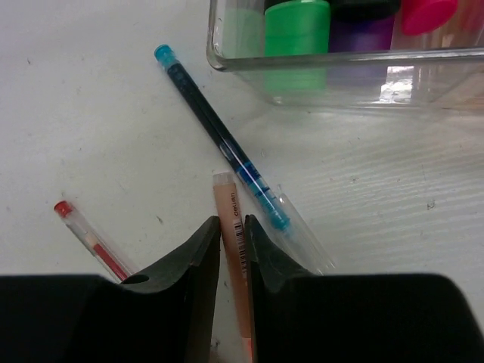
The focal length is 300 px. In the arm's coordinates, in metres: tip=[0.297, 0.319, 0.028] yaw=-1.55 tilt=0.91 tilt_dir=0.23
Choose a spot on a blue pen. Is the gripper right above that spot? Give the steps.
Blue pen: at (286, 227)
Spot straight below the gripper: (233, 222)
Offset right in the image ~ 0.026 m
Offset up in the image ~ -0.002 m
Image right, in the arm's axes = (cos(yaw), sin(yaw)) = (cos(-1.55), sin(-1.55)) = (0.021, -1.000)
Image up, in the arm's axes = (-sin(yaw), cos(yaw)) = (1.000, 0.021)
Move = offset right * image right + offset up * image up = 0.026 * (0.021, -1.000) + (-0.002) * (1.000, 0.021) = (-0.001, -0.026) m
New position = tip + move = (0.297, 0.319) + (-0.001, -0.026) = (0.296, 0.293) m
Distance to move = sqrt((-0.001)**2 + (-0.026)**2) = 0.026 m
Lined up (within 0.02 m)? 0.026 >= 0.02, so no
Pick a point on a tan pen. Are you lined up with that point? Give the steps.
Tan pen: at (224, 185)
Spot straight below the gripper: (233, 222)
Offset right in the image ~ -0.004 m
Offset up in the image ~ 0.019 m
Image right, in the arm's axes = (cos(yaw), sin(yaw)) = (cos(-1.55), sin(-1.55)) = (0.021, -1.000)
Image up, in the arm's axes = (-sin(yaw), cos(yaw)) = (1.000, 0.021)
Move = offset right * image right + offset up * image up = -0.004 * (0.021, -1.000) + 0.019 * (1.000, 0.021) = (0.019, 0.004) m
New position = tip + move = (0.297, 0.319) + (0.019, 0.004) = (0.316, 0.323) m
Distance to move = sqrt(0.019**2 + 0.004**2) = 0.019 m
Lined up (within 0.02 m)? 0.019 < 0.02, so yes
